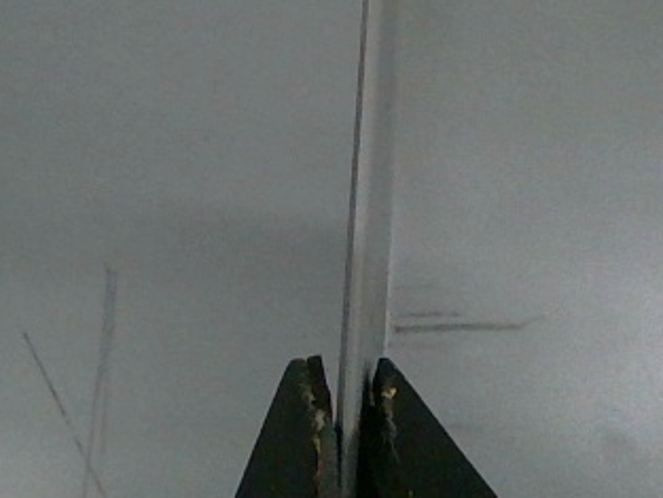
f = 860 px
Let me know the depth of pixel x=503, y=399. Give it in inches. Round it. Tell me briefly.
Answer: The range from the camera to pixel x=503, y=399 is 4 in.
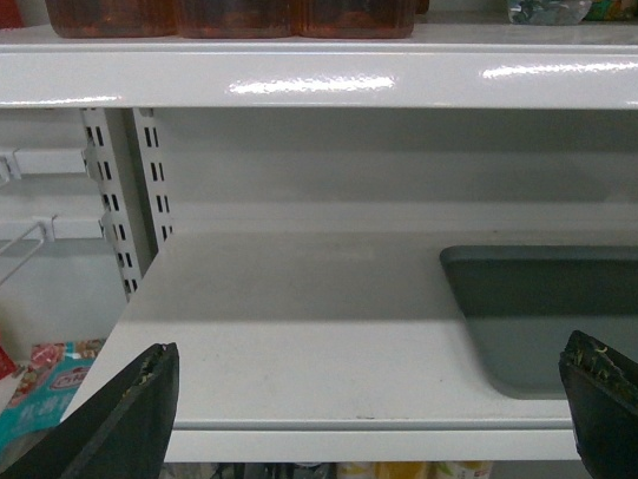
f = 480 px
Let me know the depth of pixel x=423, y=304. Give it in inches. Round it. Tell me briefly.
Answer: The range from the camera to pixel x=423, y=304 is 21 in.
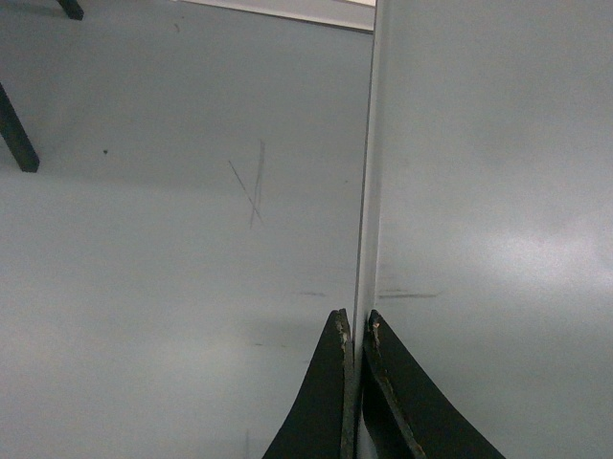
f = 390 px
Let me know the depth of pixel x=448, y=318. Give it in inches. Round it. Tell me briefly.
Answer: The range from the camera to pixel x=448, y=318 is 4 in.
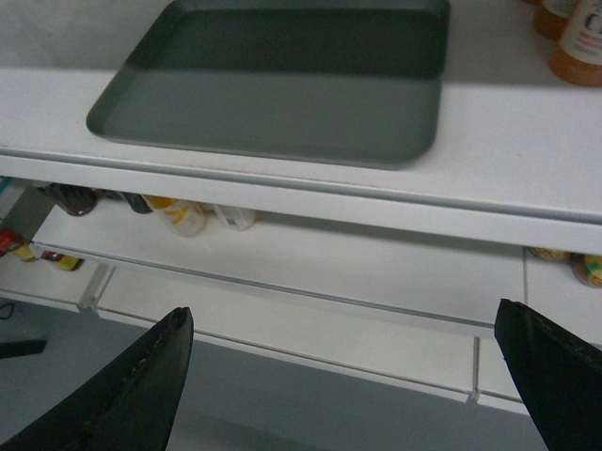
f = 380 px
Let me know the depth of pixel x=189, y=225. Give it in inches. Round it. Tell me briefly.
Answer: The range from the camera to pixel x=189, y=225 is 24 in.
